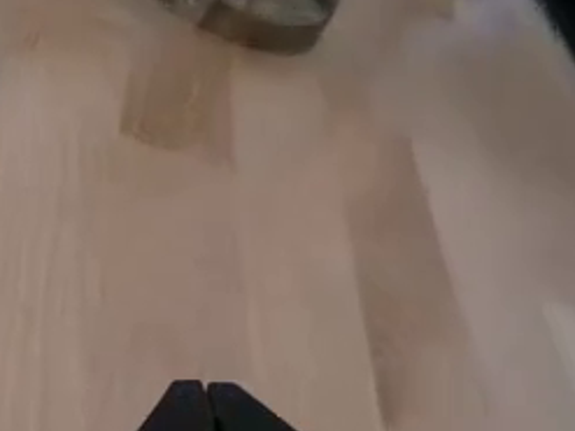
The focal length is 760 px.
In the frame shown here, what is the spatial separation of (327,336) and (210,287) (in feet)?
0.127

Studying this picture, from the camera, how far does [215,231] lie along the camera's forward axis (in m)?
0.238

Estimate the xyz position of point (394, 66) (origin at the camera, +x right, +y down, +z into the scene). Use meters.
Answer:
(0.049, -0.071, 0.390)

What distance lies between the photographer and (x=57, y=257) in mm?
197

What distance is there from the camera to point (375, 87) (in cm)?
36.5

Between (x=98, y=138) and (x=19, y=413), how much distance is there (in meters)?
0.106

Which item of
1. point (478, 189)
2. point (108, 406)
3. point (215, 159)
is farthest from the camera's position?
point (478, 189)

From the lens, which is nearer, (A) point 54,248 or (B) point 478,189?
(A) point 54,248

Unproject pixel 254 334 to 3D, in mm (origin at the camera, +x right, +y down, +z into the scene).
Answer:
(-10, 34, 215)

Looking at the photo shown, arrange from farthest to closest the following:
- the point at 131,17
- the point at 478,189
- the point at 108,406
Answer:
the point at 478,189
the point at 131,17
the point at 108,406

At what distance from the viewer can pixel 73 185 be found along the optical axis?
219 mm

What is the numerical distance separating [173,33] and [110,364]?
168 mm

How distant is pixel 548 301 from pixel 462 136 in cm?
9.6

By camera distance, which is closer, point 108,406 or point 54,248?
point 108,406

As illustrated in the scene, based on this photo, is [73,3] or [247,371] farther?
[73,3]

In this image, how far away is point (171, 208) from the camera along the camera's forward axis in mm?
235

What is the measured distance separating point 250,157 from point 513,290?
0.365ft

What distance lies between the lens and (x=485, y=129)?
39.0 cm

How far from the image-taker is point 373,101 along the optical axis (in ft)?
1.158

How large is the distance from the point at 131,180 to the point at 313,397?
8.6 cm

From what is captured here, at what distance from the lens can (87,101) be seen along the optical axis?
0.250m

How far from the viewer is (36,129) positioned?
0.748 ft

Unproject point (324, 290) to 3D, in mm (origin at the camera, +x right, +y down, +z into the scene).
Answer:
(11, 24, 246)
